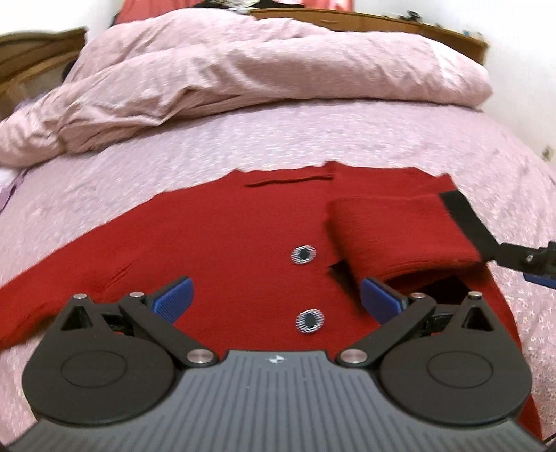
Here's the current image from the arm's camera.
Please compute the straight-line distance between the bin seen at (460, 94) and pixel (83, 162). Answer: not in view
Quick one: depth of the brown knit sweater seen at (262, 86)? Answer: no brown knit sweater in view
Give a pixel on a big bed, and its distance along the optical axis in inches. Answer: (146, 181), 16.2 in
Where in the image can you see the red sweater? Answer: (226, 243)
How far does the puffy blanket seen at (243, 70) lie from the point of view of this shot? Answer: 20.8 in
